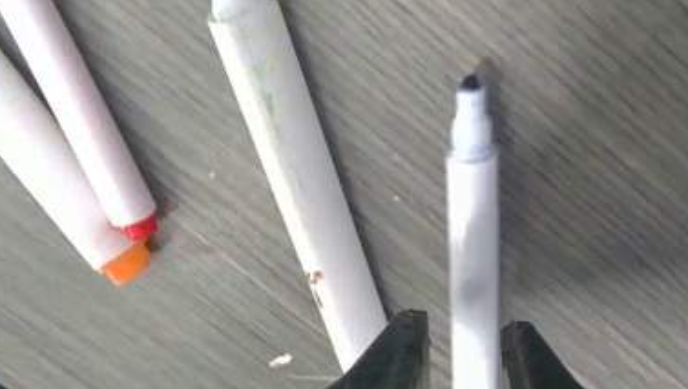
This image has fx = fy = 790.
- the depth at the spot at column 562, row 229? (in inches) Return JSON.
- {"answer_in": 5.7}
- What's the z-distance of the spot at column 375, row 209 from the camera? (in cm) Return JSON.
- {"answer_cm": 16.1}
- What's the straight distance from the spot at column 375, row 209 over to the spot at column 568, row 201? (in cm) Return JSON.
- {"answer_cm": 4.0}
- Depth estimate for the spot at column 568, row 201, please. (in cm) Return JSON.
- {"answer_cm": 14.1}
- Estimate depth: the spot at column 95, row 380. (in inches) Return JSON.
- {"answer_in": 9.4}
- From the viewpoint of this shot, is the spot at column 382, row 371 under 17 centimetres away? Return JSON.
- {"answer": true}
